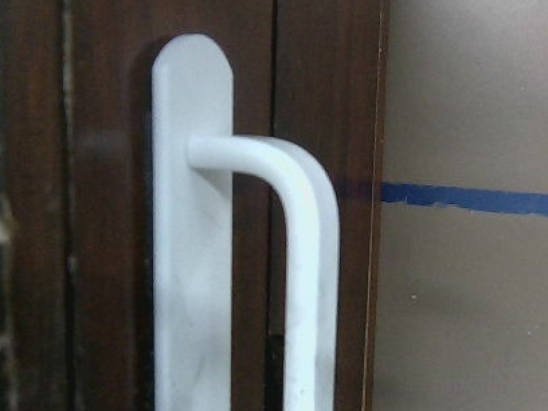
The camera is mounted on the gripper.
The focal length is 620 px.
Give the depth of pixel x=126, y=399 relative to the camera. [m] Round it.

0.13 m

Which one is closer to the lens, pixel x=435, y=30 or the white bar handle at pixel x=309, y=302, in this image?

the white bar handle at pixel x=309, y=302

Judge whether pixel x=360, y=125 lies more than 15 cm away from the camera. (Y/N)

Y

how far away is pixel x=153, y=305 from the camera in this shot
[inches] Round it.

5 in

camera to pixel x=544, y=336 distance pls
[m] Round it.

0.26 m

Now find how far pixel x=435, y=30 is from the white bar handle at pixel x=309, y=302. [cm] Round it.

18 cm

